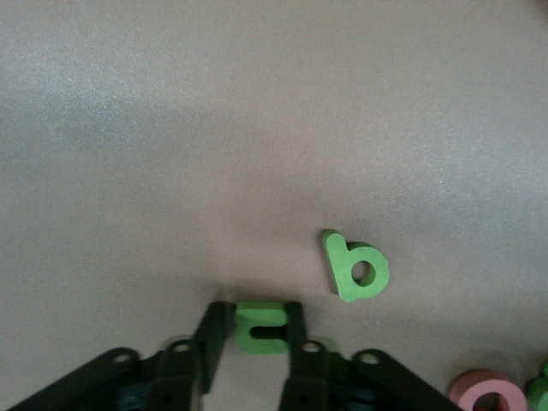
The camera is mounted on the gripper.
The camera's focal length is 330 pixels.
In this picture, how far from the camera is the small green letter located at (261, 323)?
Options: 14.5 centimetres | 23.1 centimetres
14.5 centimetres
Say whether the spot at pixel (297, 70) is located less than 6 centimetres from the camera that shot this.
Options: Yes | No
No
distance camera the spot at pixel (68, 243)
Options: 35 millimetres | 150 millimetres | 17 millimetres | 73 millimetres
150 millimetres
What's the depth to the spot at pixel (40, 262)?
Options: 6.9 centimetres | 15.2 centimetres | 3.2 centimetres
15.2 centimetres
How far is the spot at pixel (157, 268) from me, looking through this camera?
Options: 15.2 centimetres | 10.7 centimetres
15.2 centimetres
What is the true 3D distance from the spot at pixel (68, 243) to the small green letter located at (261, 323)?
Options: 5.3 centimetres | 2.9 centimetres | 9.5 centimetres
9.5 centimetres
